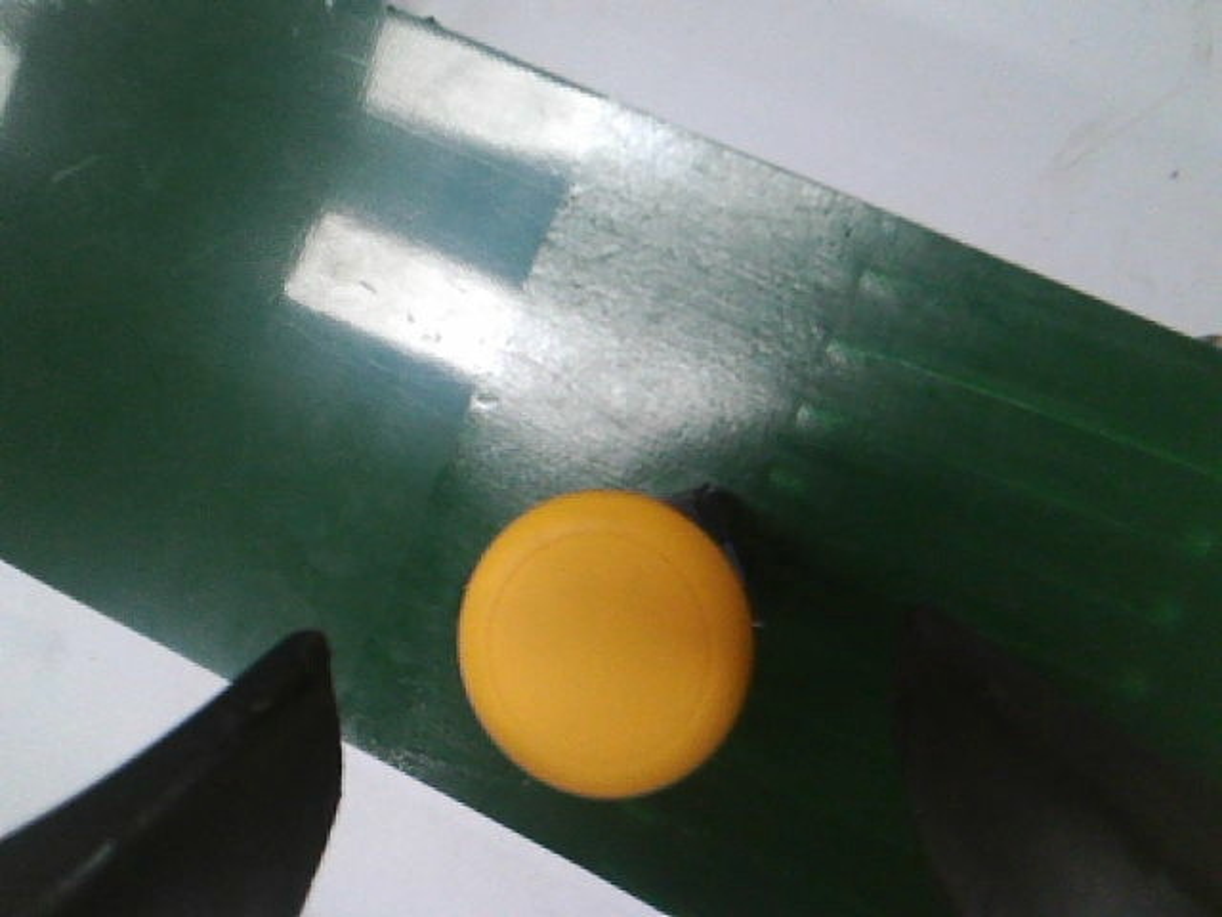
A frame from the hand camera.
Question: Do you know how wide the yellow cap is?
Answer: 34 millimetres

